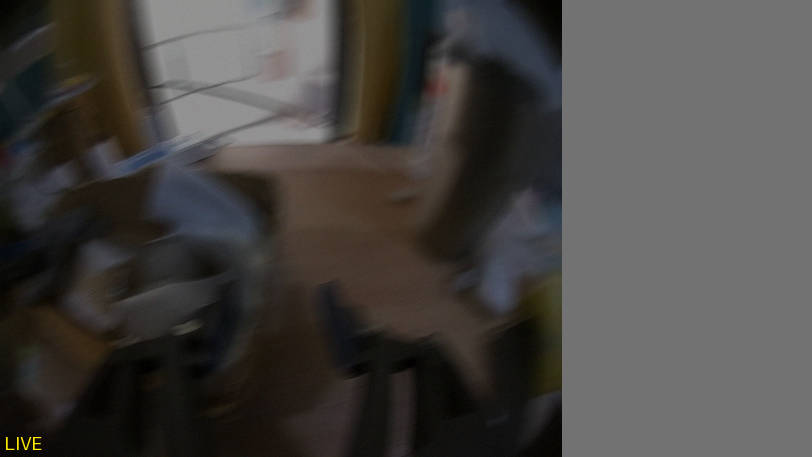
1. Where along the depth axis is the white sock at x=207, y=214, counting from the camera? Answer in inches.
5.2 in from the camera.
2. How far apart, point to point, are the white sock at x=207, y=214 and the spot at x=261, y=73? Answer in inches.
Looks like 81.8 in.
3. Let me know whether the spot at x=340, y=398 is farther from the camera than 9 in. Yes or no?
No
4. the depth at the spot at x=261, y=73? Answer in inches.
About 64.0 in from the camera.
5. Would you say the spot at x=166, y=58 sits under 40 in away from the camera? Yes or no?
No
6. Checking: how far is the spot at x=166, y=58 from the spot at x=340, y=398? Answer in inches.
About 90.4 in apart.
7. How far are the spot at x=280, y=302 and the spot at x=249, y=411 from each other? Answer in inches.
Looks like 3.1 in.
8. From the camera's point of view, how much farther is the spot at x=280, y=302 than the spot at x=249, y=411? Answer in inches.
By about 1.9 in.
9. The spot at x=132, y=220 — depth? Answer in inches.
It's about 7.0 in away.
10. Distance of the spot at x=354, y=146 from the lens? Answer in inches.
11.2 in.
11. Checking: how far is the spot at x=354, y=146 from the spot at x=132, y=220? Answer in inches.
Looks like 11.7 in.
